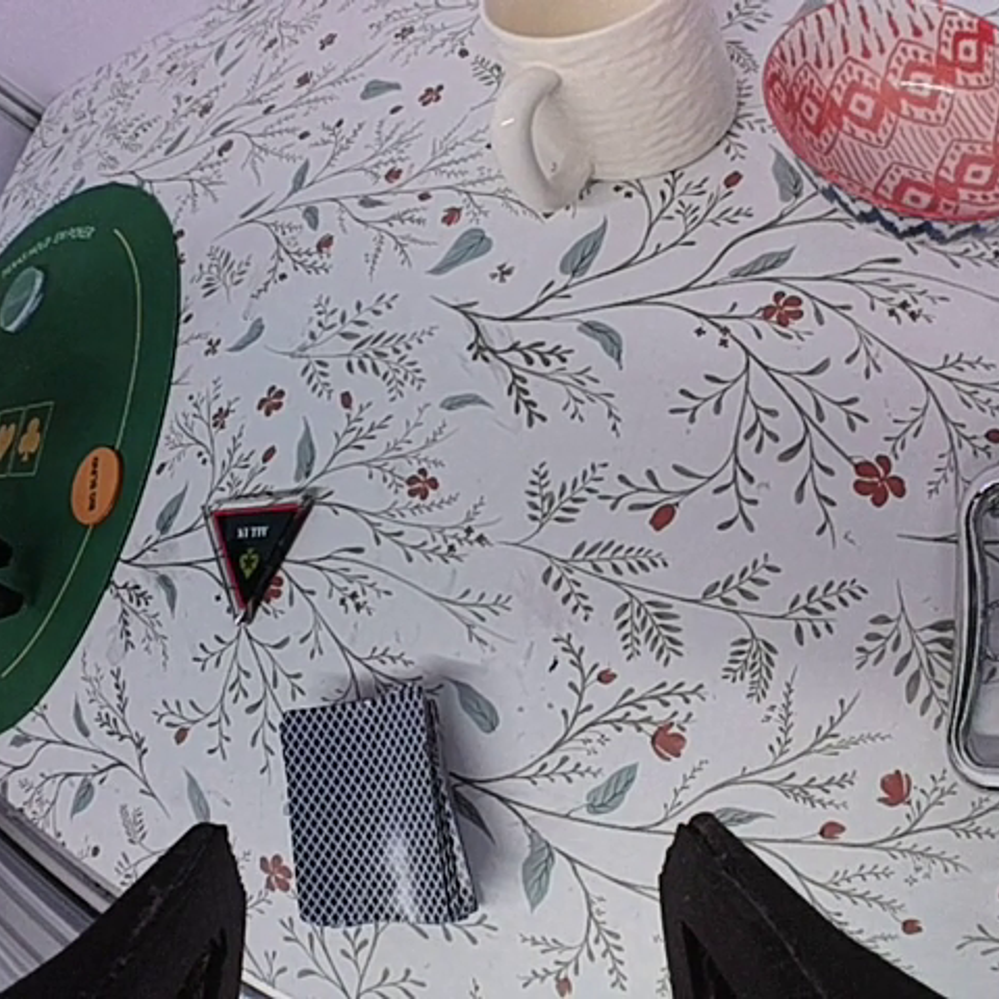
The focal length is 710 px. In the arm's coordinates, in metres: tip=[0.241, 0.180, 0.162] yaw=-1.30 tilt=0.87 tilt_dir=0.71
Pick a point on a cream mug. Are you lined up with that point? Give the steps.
Cream mug: at (617, 92)
Spot straight below the gripper: (655, 772)
Error right in the picture ≈ 0.030 m, after correcting for the viewing angle (in raw pixels, the point is left of the landing spot)
Error up in the picture ≈ 0.241 m
Picture right, in the arm's axes = (cos(yaw), sin(yaw)) = (cos(-1.30), sin(-1.30)) = (0.267, -0.964)
Picture up, in the arm's axes = (-sin(yaw), cos(yaw)) = (0.964, 0.267)
Move = error right × picture right + error up × picture up = 0.030 × (0.267, -0.964) + 0.241 × (0.964, 0.267) = (0.240, 0.035) m
Goal = tip + move = (0.241, 0.180) + (0.240, 0.035) = (0.481, 0.215) m
Distance to move = √(0.240² + 0.035²) = 0.243 m
Lined up (within 0.02 m)? 0.243 ≥ 0.02, so no
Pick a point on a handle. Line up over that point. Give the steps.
Handle: at (552, 188)
Spot straight below the gripper: (655, 772)
Error right in the picture ≈ -0.008 m
Error up in the picture ≈ 0.224 m
Picture right, in the arm's axes = (cos(yaw), sin(yaw)) = (cos(-1.30), sin(-1.30)) = (0.267, -0.964)
Picture up, in the arm's axes = (-sin(yaw), cos(yaw)) = (0.964, 0.267)
Move = error right × picture right + error up × picture up = -0.008 × (0.267, -0.964) + 0.224 × (0.964, 0.267) = (0.214, 0.068) m
Goal = tip + move = (0.241, 0.180) + (0.214, 0.068) = (0.455, 0.248) m
Distance to move = √(0.214² + 0.068²) = 0.225 m
Lined up before moving (within 0.02 m)? 0.225 ≥ 0.02, so no
